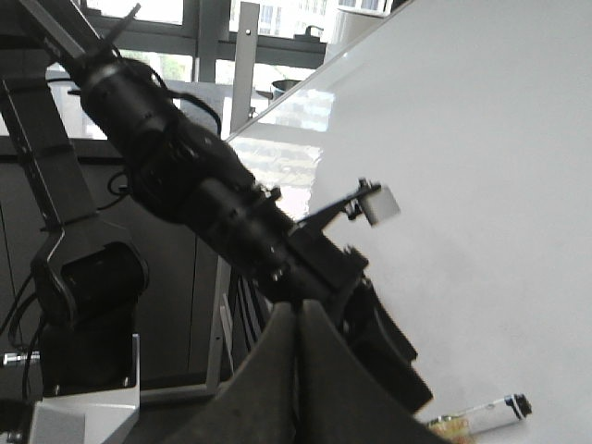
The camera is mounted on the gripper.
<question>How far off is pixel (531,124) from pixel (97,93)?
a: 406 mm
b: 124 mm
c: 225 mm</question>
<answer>a</answer>
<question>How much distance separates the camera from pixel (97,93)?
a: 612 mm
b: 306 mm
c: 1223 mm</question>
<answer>b</answer>
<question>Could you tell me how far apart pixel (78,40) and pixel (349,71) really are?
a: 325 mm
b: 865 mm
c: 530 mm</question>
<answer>c</answer>
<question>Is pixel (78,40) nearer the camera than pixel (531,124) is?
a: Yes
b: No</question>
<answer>a</answer>
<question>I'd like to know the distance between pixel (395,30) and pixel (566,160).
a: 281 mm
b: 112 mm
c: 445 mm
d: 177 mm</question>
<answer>c</answer>
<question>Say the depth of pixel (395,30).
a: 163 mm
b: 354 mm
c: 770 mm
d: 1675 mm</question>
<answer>c</answer>
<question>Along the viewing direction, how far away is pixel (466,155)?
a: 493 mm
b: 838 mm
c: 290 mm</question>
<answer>a</answer>
